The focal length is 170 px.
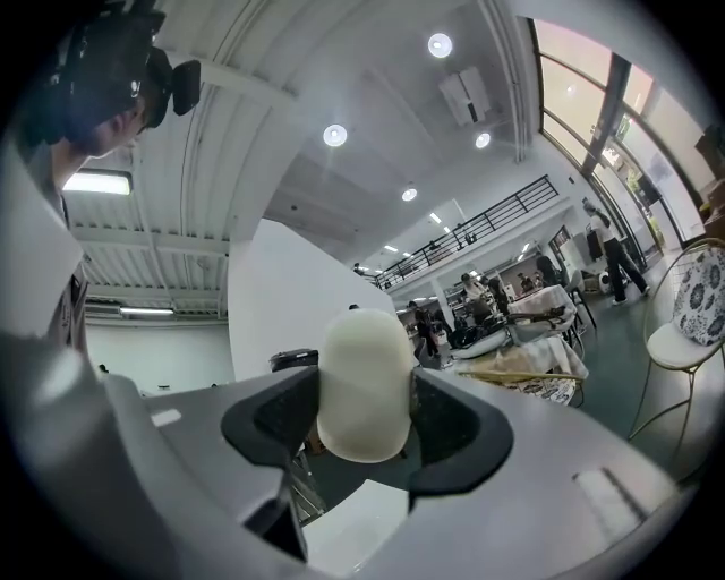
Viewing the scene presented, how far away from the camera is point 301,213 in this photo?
19.734 feet

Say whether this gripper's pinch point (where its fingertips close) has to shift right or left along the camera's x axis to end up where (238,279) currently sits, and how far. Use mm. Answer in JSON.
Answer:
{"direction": "left", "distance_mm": 1318}

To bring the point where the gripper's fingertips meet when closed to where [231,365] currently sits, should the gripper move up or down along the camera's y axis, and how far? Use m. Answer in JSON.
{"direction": "down", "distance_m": 1.978}

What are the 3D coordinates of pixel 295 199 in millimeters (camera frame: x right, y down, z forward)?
(-2459, -3018, 5346)

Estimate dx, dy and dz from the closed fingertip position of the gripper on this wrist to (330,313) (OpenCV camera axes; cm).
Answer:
(-67.4, 45.5, 310.7)

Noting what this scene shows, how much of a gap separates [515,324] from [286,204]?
663.9 centimetres

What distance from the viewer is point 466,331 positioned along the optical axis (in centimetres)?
104.4

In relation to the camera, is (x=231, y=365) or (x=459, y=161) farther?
(x=459, y=161)

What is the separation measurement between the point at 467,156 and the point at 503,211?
2277mm

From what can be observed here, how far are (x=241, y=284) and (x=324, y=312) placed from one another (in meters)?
1.73

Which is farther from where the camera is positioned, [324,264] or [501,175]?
[501,175]

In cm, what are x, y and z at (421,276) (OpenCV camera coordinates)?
(209.1, -36.3, 621.0)

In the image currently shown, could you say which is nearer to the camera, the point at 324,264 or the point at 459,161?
the point at 324,264

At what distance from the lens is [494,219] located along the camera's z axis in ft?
15.36

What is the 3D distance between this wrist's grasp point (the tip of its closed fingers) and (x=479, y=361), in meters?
1.02

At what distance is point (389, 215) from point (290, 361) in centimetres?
698.2

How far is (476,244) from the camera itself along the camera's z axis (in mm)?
4939

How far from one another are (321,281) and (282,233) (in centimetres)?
125.3

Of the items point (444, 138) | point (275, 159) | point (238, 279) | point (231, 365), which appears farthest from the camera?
point (444, 138)

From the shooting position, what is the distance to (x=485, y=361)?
76.8cm

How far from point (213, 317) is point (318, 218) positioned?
509.2 cm

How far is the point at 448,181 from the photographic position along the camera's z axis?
5585 mm

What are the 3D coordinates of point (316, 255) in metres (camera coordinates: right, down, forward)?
(-1.082, -0.688, 3.654)

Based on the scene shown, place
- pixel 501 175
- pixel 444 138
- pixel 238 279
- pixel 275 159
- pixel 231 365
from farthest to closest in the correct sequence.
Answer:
pixel 501 175 > pixel 444 138 > pixel 231 365 > pixel 238 279 > pixel 275 159

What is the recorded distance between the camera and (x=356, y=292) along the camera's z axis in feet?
13.46

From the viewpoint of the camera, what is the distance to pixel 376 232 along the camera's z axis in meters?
7.78

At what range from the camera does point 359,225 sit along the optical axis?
7.58 meters
